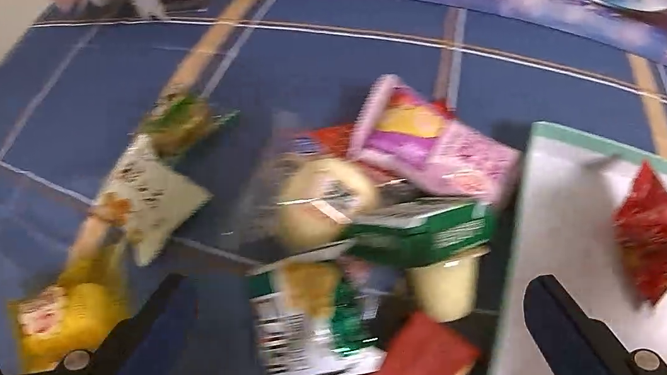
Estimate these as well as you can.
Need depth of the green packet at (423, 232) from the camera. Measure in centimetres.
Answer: 16.7 centimetres
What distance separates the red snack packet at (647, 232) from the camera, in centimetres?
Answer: 17.8 centimetres
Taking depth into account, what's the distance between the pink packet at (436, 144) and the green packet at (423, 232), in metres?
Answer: 0.069 metres
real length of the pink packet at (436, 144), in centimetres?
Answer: 10.2 centimetres
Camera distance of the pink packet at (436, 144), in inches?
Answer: 8.7 inches
